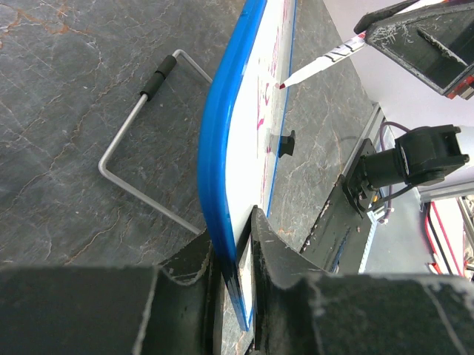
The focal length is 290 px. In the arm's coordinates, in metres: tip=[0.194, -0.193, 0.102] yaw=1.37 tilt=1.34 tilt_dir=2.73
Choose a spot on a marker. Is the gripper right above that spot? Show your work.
Marker: at (356, 44)
Going straight down, the gripper lands at: (150, 242)
Error right in the image ≈ 0.069 m
Error up in the image ≈ 0.129 m
Image right, in the arm's axes = (cos(yaw), sin(yaw)) = (cos(1.37), sin(1.37)) = (0.199, 0.980)
Image up, in the arm's axes = (-sin(yaw), cos(yaw)) = (-0.980, 0.199)
Move = error right × image right + error up × image up = 0.069 × (0.199, 0.980) + 0.129 × (-0.980, 0.199) = (-0.113, 0.093) m
Goal = tip + move = (0.194, -0.193) + (-0.113, 0.093) = (0.081, -0.100) m
Distance to move = √((-0.113)² + 0.093²) = 0.146 m
Lined up (within 0.02 m)? 0.146 ≥ 0.02, so no
